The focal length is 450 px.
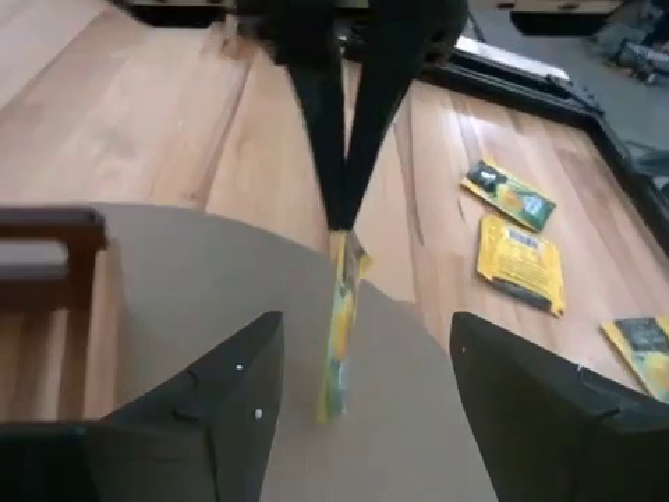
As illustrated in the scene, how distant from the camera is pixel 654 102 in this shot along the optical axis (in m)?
3.510

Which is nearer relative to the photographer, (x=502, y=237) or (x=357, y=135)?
(x=357, y=135)

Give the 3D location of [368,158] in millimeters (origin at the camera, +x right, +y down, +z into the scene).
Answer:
(12, -31, 154)

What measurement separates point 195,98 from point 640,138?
11.079 feet

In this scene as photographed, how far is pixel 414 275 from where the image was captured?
0.289 meters

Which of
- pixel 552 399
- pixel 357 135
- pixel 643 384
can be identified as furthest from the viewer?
pixel 643 384

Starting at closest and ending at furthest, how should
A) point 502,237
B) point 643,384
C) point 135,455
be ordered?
point 135,455
point 643,384
point 502,237

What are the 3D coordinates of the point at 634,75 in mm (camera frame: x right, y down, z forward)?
(2543, -1480, 3816)

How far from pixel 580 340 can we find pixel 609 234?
14.5 centimetres

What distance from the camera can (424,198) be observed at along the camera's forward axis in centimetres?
34.9

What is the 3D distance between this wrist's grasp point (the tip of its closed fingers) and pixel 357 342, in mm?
134

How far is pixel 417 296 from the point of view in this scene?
27.8 centimetres

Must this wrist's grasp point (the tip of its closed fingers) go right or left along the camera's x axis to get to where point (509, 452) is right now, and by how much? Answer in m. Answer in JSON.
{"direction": "right", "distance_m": 0.022}

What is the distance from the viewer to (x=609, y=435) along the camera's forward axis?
57 mm

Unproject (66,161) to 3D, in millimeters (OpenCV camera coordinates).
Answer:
(-161, -54, 268)

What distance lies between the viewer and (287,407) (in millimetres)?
206

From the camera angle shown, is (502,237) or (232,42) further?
(232,42)

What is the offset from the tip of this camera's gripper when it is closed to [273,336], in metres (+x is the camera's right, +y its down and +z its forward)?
(-0.022, -0.002, -0.021)

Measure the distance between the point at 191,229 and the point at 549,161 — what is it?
14.31 inches

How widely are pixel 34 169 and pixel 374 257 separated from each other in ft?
0.678

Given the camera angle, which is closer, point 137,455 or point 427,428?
point 137,455

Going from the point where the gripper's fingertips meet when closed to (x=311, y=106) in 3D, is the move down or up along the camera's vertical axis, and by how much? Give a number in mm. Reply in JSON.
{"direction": "up", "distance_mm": 67}

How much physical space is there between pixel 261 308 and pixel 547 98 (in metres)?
0.451

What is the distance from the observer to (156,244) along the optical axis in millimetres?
243

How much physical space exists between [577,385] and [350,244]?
0.109 meters

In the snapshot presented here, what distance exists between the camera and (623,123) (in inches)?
118.59

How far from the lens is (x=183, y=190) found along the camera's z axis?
11.03 inches
